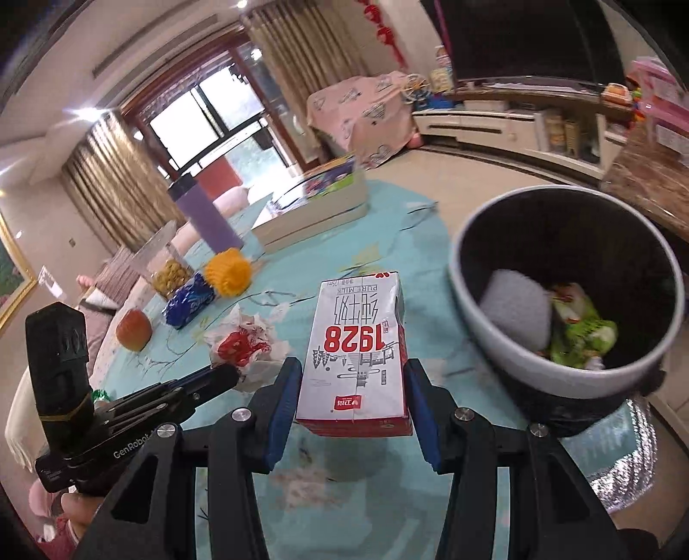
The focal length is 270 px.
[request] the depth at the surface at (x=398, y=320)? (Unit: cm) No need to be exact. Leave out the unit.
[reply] 12
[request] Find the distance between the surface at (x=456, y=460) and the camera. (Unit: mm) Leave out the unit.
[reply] 62
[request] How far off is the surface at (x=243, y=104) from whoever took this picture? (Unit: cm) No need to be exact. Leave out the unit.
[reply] 280
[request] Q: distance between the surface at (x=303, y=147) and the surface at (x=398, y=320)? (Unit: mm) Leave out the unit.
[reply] 2931
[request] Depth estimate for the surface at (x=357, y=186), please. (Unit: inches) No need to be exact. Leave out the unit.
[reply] 13
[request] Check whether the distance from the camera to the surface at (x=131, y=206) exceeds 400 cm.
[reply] nope
